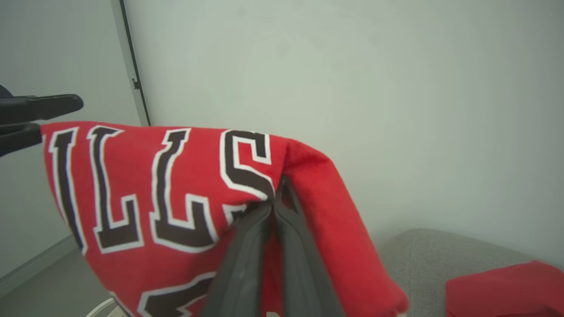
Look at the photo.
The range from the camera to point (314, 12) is 393 millimetres.
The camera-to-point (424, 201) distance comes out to 463 millimetres.
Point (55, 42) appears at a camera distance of 515 millimetres.
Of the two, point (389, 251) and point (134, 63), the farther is point (134, 63).
